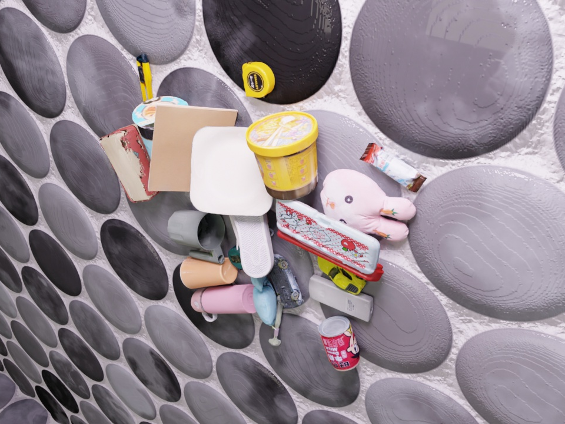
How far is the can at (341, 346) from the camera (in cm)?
109.7
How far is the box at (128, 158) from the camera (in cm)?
122.2
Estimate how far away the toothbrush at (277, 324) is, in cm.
122.2
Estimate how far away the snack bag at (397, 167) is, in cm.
84.0
